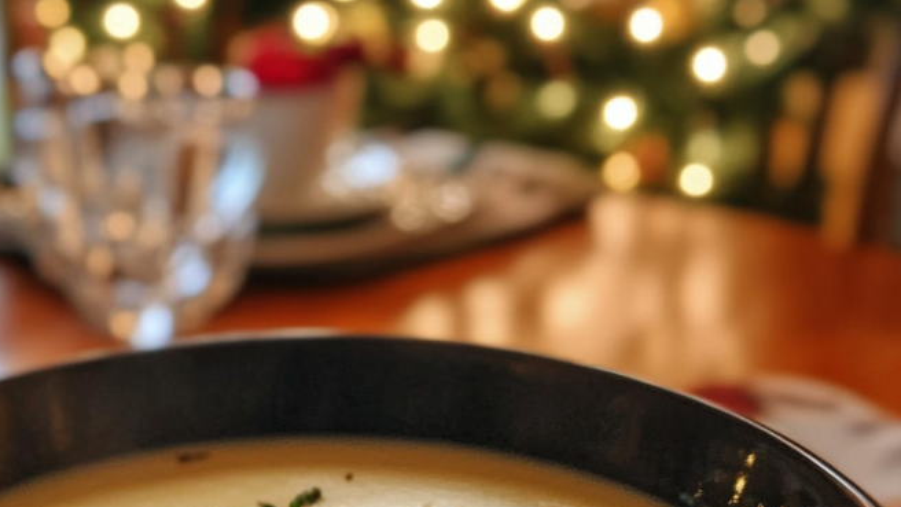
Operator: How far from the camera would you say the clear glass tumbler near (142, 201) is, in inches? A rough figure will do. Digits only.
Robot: 33
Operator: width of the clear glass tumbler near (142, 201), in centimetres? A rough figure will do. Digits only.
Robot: 8
